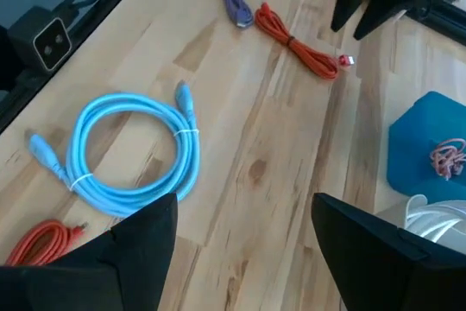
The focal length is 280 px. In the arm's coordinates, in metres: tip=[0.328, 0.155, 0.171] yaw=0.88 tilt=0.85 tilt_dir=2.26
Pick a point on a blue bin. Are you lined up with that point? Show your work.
Blue bin: at (438, 120)
Going straight down, the gripper lands at: (195, 258)
Gap right in the picture ≈ 0.314 m
Gap up in the picture ≈ 0.178 m
Picture right, in the arm's axes = (cos(yaw), sin(yaw)) = (cos(0.88), sin(0.88)) = (0.637, 0.771)
Picture up, in the arm's axes = (-sin(yaw), cos(yaw)) = (-0.771, 0.637)
Move = gap right × picture right + gap up × picture up = 0.314 × (0.637, 0.771) + 0.178 × (-0.771, 0.637) = (0.063, 0.355) m
Goal = tip + move = (0.328, 0.155) + (0.063, 0.355) = (0.391, 0.510) m
Length of the move = √(0.063² + 0.355²) = 0.361 m
Lined up (within 0.02 m)? 0.361 ≥ 0.02, so no
